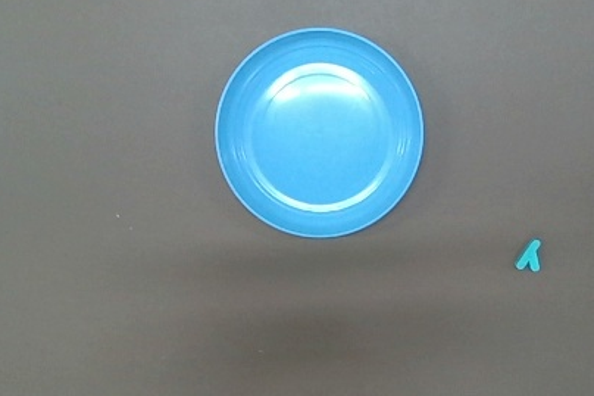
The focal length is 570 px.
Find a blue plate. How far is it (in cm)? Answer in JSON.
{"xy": [318, 118], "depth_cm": 55.7}
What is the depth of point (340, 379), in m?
0.60
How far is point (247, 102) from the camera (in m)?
0.55
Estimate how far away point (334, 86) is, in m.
0.55
